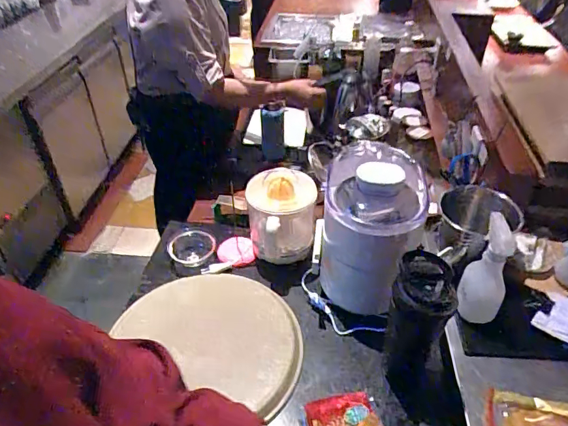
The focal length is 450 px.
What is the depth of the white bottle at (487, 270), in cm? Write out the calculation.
Edges: (504, 216), (463, 319)
Real size ≈ 19.3 cm
Apparent size = √((504 - 463)² + (319 - 216)²) = 111 px
Depth = focal length × real size / apparent size = 450 × 19.3 / 111 = 78.2 cm
